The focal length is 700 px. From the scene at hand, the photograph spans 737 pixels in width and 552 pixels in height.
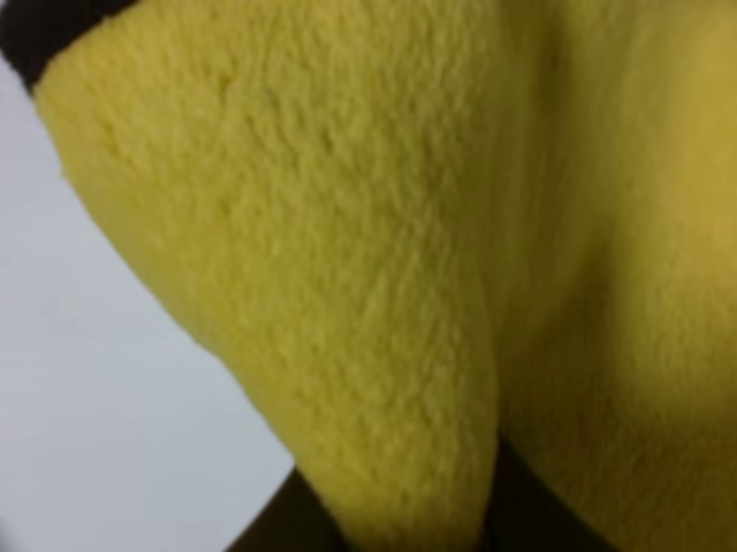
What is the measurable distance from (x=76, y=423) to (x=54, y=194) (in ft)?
0.228

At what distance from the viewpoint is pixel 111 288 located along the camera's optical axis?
0.205 m

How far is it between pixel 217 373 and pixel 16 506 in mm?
85

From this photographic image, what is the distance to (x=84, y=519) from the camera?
22.0 cm

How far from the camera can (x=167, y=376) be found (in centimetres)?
20.6

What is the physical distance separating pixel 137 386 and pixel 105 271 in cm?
3.5

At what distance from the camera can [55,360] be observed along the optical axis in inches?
8.38

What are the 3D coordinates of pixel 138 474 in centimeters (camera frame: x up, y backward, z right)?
(-6.1, -21.3, -6.9)

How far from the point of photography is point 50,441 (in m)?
0.218

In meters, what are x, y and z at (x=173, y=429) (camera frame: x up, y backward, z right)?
(-0.047, -0.208, -0.057)

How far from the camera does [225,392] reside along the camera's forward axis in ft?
0.667

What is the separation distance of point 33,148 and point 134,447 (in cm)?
9.2

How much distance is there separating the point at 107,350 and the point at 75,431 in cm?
2.9

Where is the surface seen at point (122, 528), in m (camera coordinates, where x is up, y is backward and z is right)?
(-0.079, -0.218, -0.075)

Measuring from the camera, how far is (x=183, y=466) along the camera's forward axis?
209 mm

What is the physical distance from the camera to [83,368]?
211mm

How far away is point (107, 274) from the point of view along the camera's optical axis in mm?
204

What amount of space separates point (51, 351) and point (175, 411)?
4.3cm
